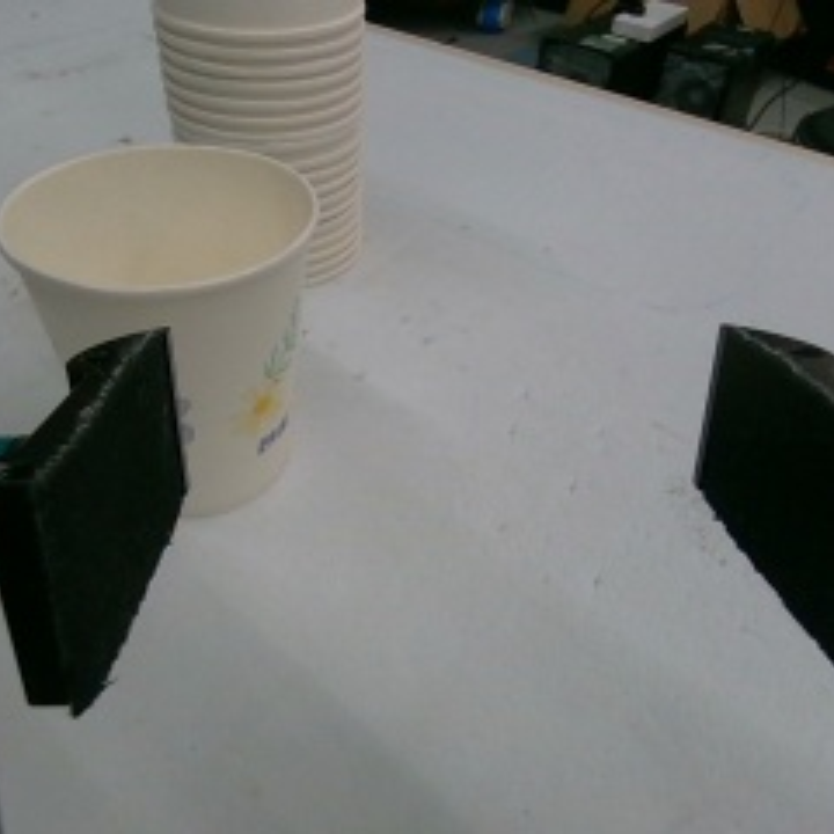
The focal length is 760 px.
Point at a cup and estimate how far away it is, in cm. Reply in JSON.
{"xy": [154, 234], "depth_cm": 21.0}
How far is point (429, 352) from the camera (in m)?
0.269
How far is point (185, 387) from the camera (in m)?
0.178
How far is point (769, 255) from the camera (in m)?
0.333
